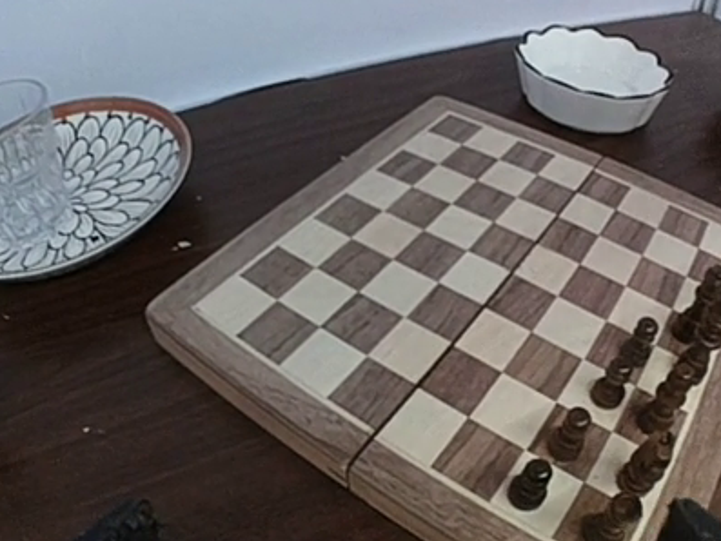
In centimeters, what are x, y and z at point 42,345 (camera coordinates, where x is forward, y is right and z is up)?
(33.0, -18.9, -4.7)

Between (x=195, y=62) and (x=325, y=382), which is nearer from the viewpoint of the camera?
(x=325, y=382)

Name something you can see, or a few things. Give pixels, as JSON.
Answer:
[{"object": "white scalloped bowl", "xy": [591, 75]}]

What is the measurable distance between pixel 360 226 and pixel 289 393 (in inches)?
4.77

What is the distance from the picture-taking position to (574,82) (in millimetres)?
529

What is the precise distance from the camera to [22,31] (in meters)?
0.430

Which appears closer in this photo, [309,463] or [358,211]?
[309,463]

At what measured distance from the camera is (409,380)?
0.283 meters

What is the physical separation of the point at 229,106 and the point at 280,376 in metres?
0.310

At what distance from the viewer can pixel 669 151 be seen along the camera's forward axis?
45.8 centimetres

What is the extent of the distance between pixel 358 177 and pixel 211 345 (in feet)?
0.511

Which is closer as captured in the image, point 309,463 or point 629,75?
point 309,463

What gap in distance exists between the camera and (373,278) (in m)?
0.330

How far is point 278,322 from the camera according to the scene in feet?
1.015

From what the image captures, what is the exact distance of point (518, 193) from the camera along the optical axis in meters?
0.379

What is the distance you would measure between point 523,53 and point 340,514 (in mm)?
413

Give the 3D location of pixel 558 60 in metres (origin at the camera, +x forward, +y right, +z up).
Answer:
(0.536, 0.187, 0.199)

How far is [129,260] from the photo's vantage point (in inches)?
14.97
